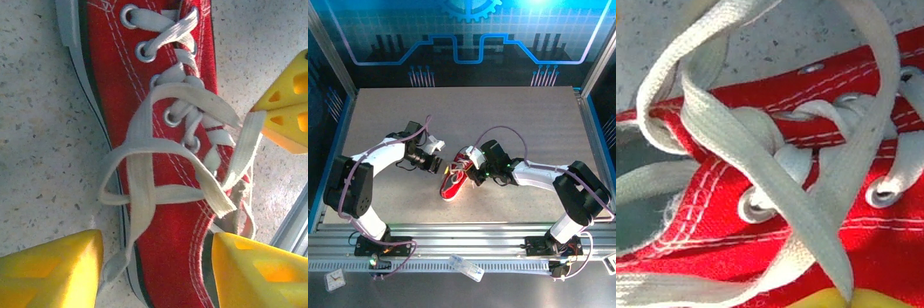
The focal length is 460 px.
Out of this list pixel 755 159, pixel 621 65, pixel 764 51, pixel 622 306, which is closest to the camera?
pixel 755 159

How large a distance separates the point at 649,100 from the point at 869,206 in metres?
0.054

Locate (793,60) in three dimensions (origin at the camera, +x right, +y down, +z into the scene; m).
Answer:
(0.009, -0.037, 0.180)

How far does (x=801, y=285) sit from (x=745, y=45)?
0.113 meters

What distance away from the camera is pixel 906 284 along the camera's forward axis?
0.110m

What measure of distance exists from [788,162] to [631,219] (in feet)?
0.144

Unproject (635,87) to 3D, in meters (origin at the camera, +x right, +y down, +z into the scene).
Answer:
(-0.057, -0.029, 0.206)

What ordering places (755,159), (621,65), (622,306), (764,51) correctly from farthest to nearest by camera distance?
(621,65), (764,51), (622,306), (755,159)

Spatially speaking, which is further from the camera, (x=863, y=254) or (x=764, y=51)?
(x=764, y=51)

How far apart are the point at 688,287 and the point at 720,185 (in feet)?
0.084

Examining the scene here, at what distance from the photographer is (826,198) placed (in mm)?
92

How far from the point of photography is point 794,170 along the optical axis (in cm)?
9.8

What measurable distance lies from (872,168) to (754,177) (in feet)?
0.095

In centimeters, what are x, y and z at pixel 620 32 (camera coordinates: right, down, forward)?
(-6.7, -5.5, 21.9)

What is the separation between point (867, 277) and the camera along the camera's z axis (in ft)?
0.371

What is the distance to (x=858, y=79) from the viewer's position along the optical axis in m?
0.117

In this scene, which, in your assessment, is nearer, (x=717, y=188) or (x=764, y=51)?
(x=717, y=188)

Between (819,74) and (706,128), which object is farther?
(819,74)

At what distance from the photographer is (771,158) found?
90 millimetres

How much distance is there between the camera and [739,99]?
0.120 m

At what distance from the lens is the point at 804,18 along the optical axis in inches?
7.26

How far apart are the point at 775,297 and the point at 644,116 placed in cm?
5.2

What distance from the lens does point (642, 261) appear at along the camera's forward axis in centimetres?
10.7
